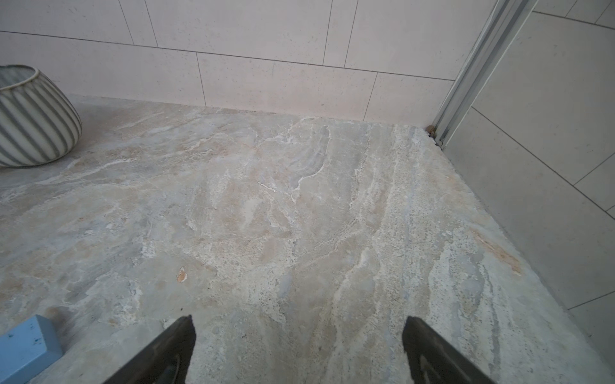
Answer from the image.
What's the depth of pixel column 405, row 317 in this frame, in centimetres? 17.9
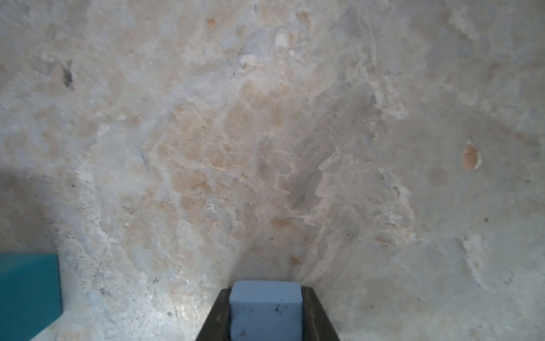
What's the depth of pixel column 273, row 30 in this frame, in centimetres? 9.3
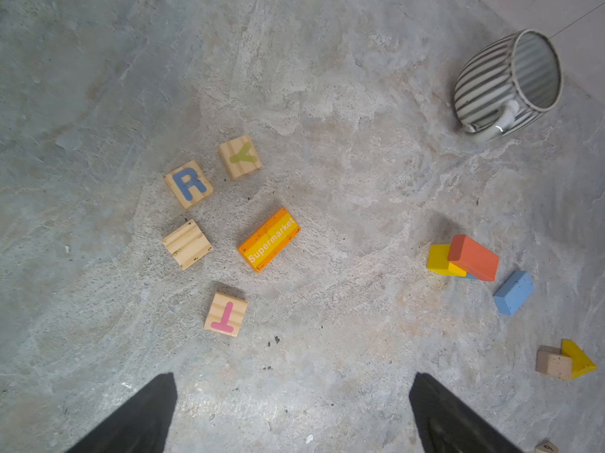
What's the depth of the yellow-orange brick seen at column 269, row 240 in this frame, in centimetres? 23.7
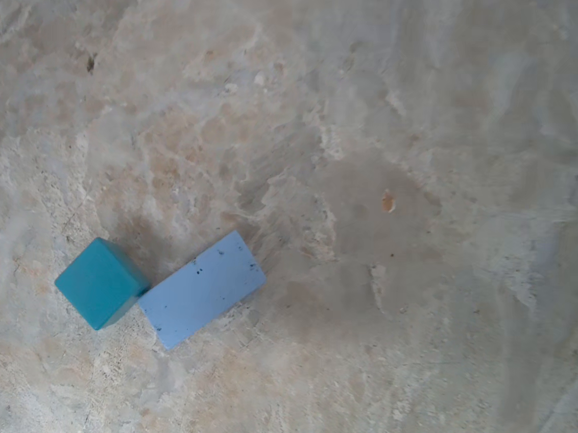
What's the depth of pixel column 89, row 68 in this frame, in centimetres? 18.4
